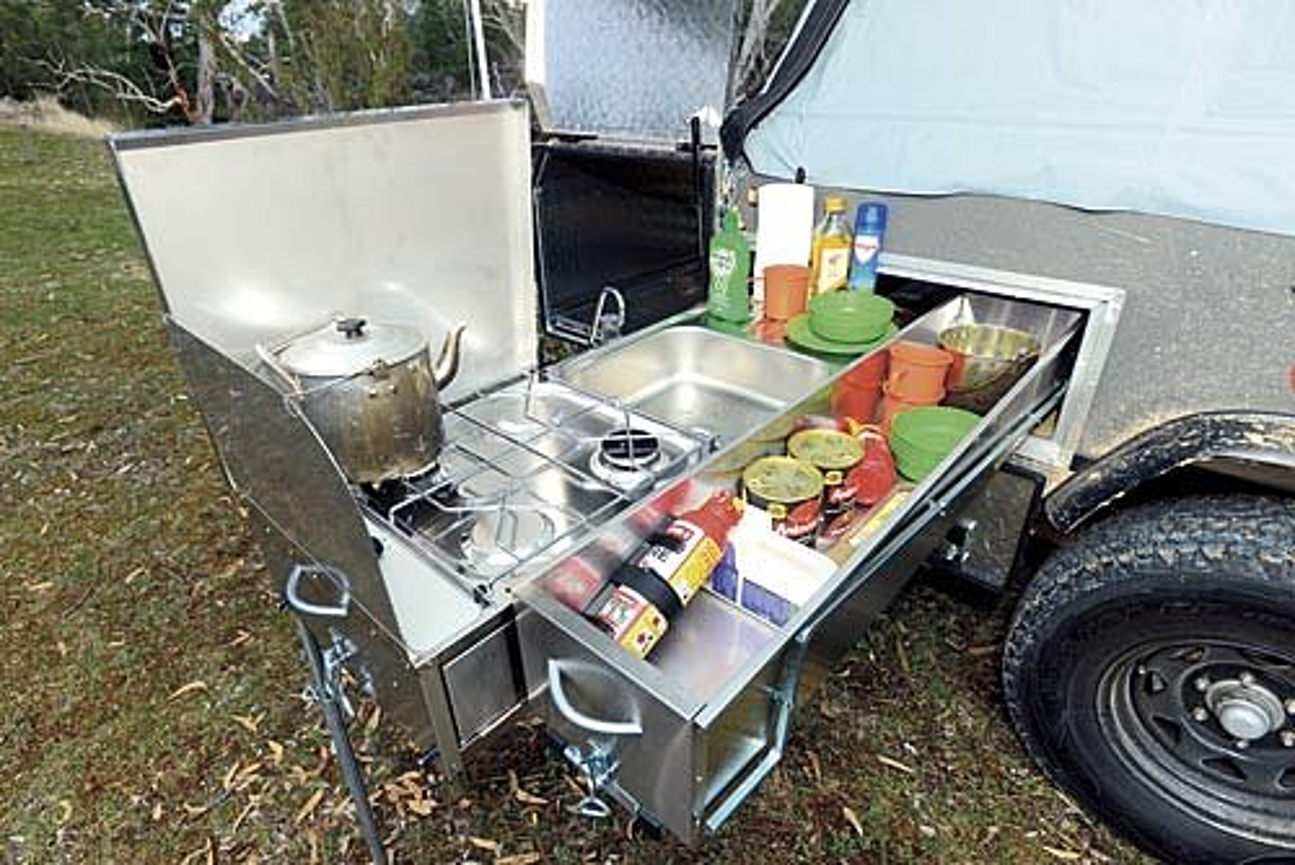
Operator: The paper towel roll and the metal kettle: which is further from the camera?
Robot: The paper towel roll
Operator: The round metal bowl at (x=985, y=363) and the kettle lid: which is further from the camera?
Robot: The round metal bowl
Operator: Pixel (x=625, y=22) and pixel (x=1107, y=161): which is further from the camera?
Robot: Pixel (x=625, y=22)
Operator: Pixel (x=591, y=63) and pixel (x=1081, y=89): which is further from the camera?
Robot: Pixel (x=591, y=63)
Operator: Measure the round metal bowl at (x=985, y=363) to the kettle lid at (x=350, y=348), straight line. No need to be exact.
Robot: 1.1 meters
